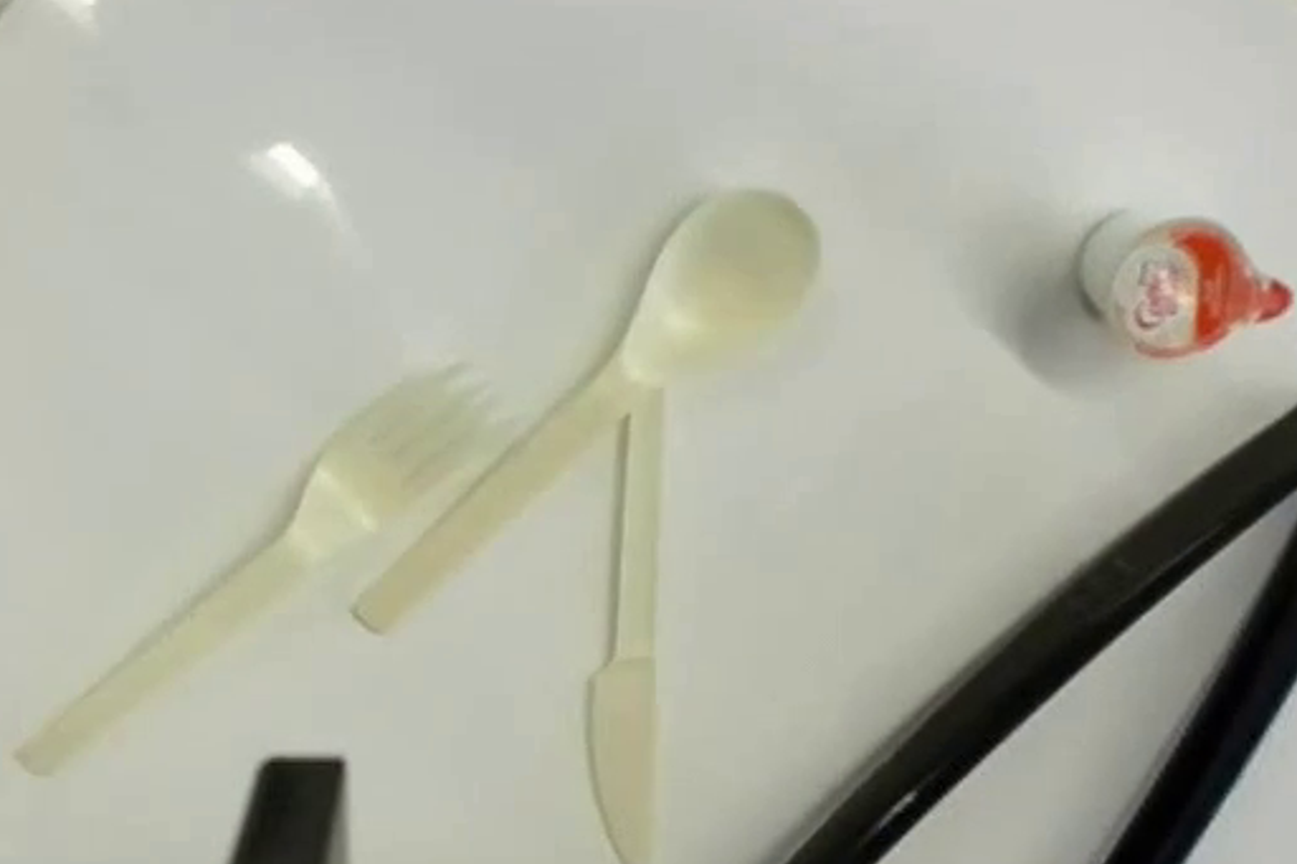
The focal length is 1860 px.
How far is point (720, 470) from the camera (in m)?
0.467
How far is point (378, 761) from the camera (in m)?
0.481
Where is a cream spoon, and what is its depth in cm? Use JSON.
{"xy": [733, 274], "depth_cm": 44.6}
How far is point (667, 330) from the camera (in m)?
0.449
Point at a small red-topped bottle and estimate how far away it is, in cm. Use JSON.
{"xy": [1179, 285], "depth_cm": 43.9}
